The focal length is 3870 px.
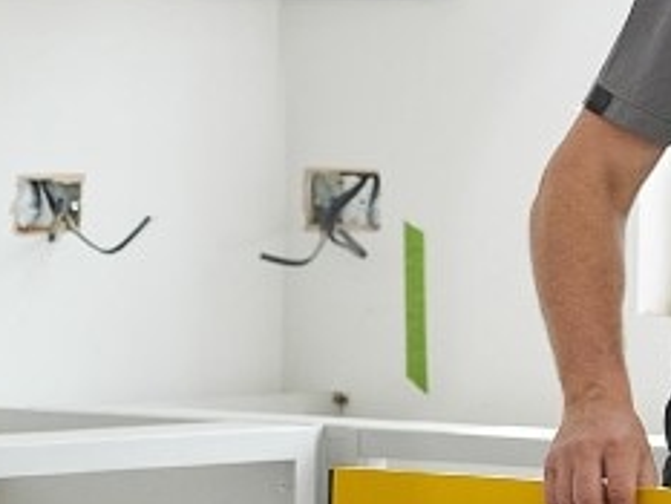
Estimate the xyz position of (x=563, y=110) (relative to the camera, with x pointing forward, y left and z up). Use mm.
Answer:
(4230, -249, 154)

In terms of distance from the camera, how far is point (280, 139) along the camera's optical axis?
450cm

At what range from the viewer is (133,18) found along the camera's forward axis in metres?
4.30

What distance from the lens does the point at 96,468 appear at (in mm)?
3484

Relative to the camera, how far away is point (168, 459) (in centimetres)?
355

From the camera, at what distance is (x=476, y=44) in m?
4.32

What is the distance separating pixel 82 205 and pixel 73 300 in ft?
0.35

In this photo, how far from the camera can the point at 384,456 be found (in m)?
3.78

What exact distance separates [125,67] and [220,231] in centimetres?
26

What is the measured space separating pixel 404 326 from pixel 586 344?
6.62 ft

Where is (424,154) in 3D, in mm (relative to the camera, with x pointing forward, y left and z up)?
(4390, -101, 111)

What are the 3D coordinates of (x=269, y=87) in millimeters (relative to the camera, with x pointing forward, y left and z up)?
(4483, 76, 190)

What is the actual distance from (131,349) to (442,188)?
1.29ft

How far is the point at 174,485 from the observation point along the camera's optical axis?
3.78 meters

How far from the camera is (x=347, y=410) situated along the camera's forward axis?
448 centimetres

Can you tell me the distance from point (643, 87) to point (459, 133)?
1.94m

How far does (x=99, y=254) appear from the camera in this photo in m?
4.31

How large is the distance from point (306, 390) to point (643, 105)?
2.15 metres
